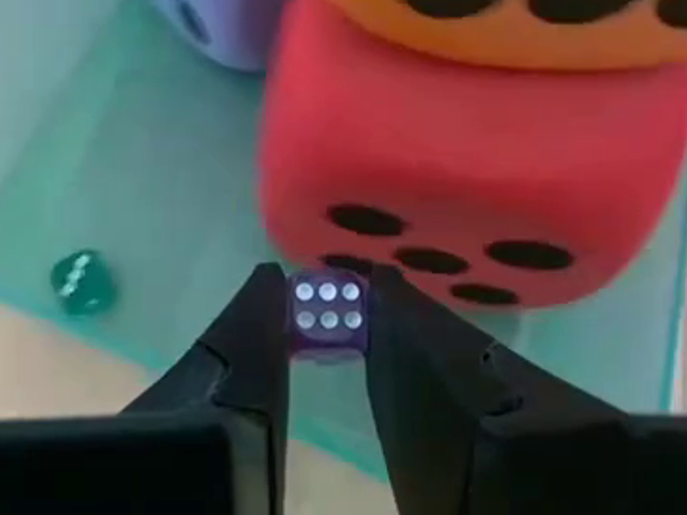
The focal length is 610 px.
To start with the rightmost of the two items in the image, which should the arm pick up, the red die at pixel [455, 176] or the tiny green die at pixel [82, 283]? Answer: The red die
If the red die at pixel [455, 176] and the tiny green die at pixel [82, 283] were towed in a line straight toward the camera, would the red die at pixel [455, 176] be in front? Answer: Yes
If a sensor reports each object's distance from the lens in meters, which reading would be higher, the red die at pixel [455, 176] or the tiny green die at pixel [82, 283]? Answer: The tiny green die
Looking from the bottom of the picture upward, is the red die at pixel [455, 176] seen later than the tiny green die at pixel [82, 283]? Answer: Yes
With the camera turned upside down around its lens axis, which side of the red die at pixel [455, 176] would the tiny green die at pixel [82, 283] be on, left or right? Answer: Right
